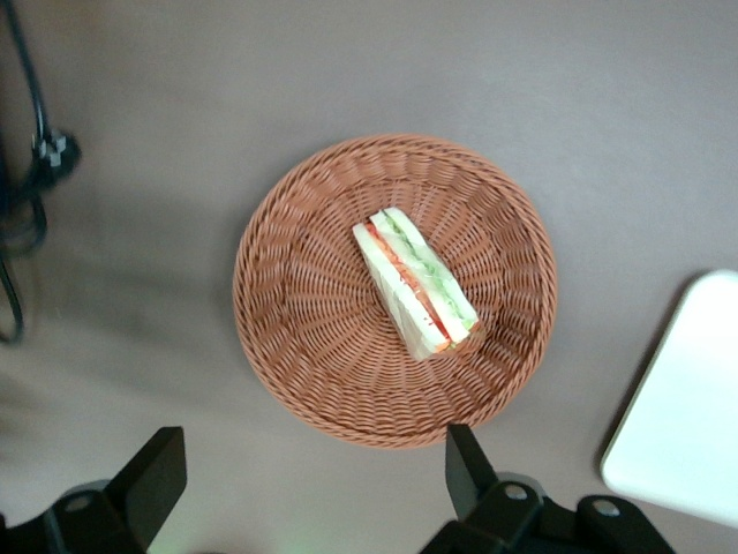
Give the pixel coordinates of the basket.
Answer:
[301,313]

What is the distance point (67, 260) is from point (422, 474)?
0.445 m

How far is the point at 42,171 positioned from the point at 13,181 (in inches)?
1.75

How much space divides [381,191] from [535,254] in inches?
6.00

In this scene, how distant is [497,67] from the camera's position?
40.6 cm

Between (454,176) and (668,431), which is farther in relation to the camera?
(668,431)

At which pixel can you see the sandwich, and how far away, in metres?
(415, 283), 0.360 metres

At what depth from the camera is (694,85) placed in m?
0.409

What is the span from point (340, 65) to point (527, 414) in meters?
0.407

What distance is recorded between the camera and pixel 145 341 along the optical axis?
47.4 centimetres

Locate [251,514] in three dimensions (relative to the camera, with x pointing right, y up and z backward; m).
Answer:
(-0.142, -0.273, -0.526)

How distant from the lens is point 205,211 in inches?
17.33

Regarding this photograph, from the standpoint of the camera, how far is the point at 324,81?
0.411 metres

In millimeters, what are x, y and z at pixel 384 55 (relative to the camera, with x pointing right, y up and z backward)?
(11, 206, -405)

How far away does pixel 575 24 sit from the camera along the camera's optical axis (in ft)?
1.305

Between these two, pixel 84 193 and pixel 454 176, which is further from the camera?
pixel 84 193

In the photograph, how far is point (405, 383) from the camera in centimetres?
46.5

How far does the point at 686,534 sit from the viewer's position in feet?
1.728

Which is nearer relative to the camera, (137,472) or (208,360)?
(137,472)
